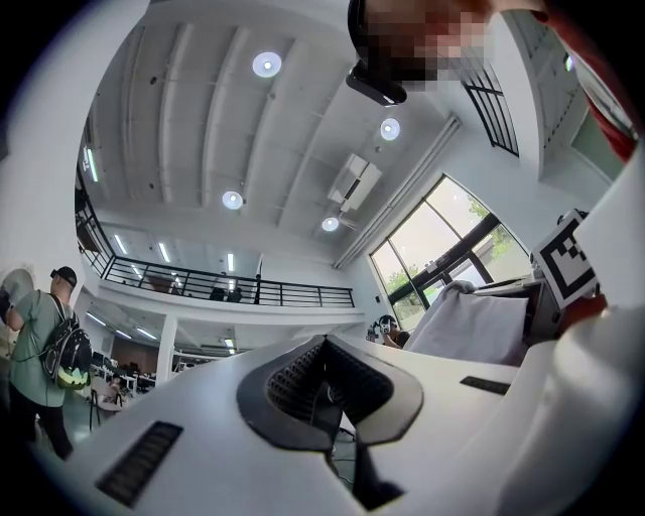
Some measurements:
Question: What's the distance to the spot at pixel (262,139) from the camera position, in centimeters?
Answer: approx. 354.0 cm

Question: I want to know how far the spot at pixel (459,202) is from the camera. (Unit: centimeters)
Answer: approx. 311.3 cm

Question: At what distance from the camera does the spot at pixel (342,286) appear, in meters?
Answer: approx. 5.859 m

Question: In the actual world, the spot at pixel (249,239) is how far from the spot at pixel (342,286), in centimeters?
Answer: approx. 389.5 cm

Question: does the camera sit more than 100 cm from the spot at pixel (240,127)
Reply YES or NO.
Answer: YES

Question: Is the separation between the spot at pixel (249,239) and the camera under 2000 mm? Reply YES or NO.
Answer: NO

